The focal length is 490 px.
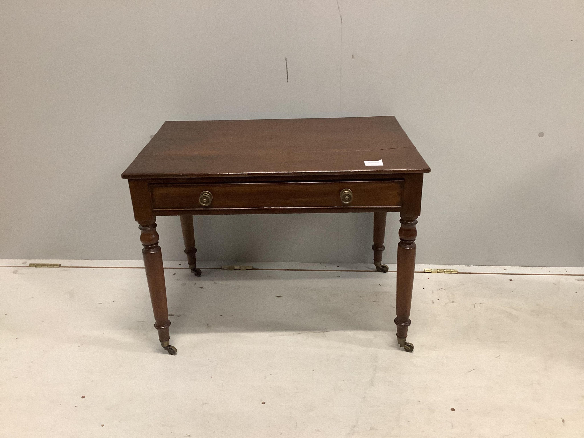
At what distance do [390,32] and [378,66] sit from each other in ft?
0.43

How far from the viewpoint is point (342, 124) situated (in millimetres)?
1917

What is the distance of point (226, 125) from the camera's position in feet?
6.44

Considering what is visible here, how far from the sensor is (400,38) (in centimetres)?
191

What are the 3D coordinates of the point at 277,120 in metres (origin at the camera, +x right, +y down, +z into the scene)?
(-0.06, -0.40, 2.01)

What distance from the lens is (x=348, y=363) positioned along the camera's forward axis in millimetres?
1736

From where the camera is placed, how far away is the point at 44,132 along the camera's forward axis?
2166 mm

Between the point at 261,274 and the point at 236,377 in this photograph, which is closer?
the point at 236,377

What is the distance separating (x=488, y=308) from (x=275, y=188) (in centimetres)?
108

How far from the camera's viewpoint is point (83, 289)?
2.21m

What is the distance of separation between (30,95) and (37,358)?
1107 mm

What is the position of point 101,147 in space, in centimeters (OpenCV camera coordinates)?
(-85, -32, 217)

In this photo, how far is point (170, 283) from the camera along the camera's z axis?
7.34 feet

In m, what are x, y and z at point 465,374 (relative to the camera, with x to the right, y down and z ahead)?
(0.60, 0.54, 1.67)

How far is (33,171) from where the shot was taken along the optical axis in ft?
7.36

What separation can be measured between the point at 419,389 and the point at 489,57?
50.8 inches

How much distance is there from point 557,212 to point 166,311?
5.63 feet

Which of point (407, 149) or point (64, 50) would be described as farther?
point (64, 50)

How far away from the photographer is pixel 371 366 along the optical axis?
67.8 inches

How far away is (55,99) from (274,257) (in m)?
1.19
